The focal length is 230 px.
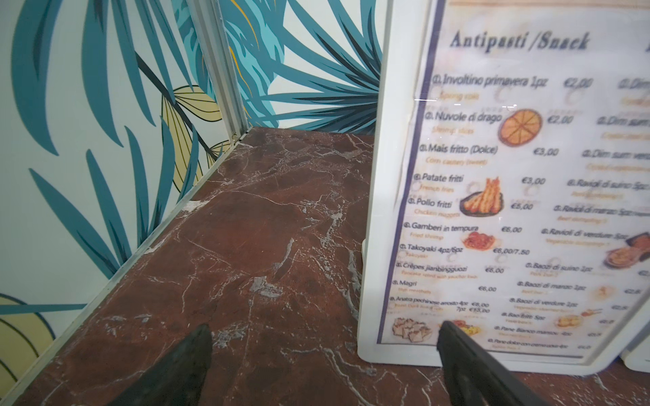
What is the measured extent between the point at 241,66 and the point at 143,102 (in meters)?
0.181

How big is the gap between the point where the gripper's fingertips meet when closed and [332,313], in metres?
0.107

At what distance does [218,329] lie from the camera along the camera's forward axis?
18.7 cm

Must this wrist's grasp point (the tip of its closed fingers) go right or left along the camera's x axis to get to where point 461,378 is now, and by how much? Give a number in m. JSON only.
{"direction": "right", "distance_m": 0.048}

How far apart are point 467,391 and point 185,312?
21.0 centimetres

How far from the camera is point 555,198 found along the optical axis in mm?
105

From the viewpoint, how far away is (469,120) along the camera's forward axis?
0.093 meters

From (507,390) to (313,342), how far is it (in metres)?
0.143

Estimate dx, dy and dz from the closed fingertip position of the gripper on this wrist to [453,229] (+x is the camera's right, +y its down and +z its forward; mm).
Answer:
(66, -37, 21)

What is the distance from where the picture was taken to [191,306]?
0.201m

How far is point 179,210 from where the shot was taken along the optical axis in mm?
293

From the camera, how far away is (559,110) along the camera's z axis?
89mm

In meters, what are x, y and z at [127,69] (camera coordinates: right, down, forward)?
(-0.233, -0.148, 0.269)

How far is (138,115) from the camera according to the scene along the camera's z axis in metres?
0.287

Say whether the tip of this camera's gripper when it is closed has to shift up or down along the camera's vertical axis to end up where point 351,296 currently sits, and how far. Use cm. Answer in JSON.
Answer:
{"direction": "down", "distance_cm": 2.9}

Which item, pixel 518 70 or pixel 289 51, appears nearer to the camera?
pixel 518 70

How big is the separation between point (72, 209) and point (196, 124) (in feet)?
0.687

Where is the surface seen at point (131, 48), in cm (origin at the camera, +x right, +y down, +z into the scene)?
(-23.0, -17.2, 27.0)

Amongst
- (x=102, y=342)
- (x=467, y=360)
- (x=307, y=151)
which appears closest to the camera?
(x=467, y=360)

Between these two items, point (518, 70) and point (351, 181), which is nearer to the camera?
point (518, 70)

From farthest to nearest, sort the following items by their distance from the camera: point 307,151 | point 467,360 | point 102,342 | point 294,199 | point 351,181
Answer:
1. point 307,151
2. point 351,181
3. point 294,199
4. point 102,342
5. point 467,360

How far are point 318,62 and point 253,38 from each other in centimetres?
11.4

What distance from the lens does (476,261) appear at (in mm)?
124

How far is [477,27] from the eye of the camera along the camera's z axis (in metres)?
0.080

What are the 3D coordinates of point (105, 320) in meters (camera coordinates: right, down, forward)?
(-0.187, 0.095, 0.194)

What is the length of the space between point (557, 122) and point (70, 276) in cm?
39.8

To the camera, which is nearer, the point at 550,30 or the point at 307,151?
the point at 550,30
